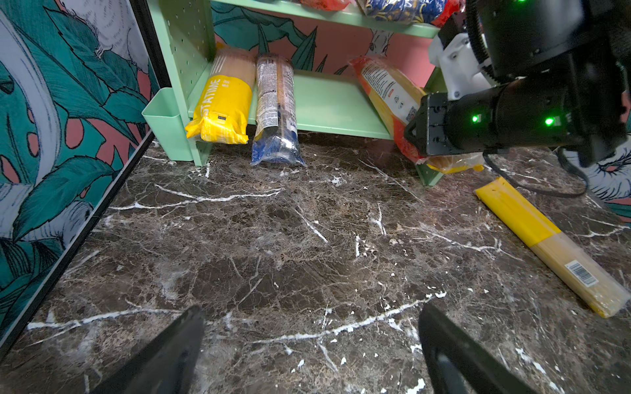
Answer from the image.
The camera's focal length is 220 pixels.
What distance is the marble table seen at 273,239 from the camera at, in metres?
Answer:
approximately 0.373 m
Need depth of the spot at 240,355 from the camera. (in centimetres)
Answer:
approximately 27.2 cm
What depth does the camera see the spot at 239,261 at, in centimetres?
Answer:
approximately 34.3 cm
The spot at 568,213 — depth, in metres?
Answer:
approximately 0.516 m
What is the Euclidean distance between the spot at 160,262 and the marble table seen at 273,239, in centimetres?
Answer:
approximately 16.6 cm
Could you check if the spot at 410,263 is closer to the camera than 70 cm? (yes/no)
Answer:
yes
